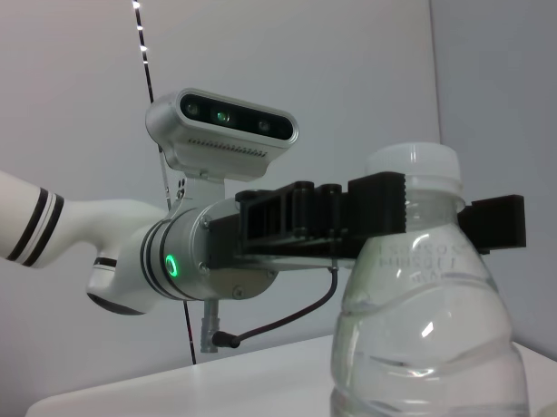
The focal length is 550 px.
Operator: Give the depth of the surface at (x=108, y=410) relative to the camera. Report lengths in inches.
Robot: Roughly 25.6 in from the viewpoint.
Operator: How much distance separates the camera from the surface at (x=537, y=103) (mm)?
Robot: 599 mm.
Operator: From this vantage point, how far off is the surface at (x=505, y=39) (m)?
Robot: 0.634 m or so.
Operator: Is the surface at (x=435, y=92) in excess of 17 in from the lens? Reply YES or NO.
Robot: YES
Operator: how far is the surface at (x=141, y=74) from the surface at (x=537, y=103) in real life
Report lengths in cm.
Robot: I get 47.0 cm.
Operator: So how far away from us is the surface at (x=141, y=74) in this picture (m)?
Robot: Looks like 0.705 m.
